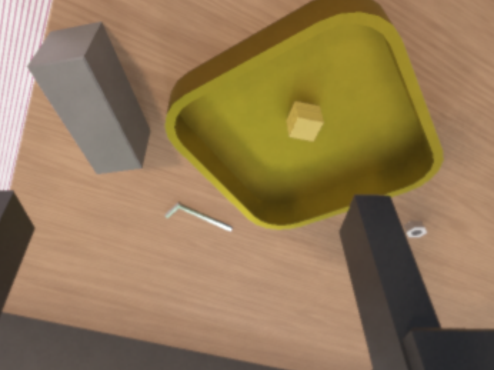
For the block @ (92, 96), what's the left/right correction for the gripper in metres? No need to be exact. 0.08 metres left.
Where is pixel (220, 67) left-right relative to the gripper fingers, and how far in metres? No need to be exact. 0.01 metres right.
How far away along the pointing direction is the hex key from the gripper fingertips in metres? No need to be exact. ~0.18 metres.
gap between jaw tips and the cube @ (304, 120) in metres? No need to be exact. ~0.20 metres.
Which one are the fingertips closer to: the nut or pixel (163, 19)? Pixel (163, 19).
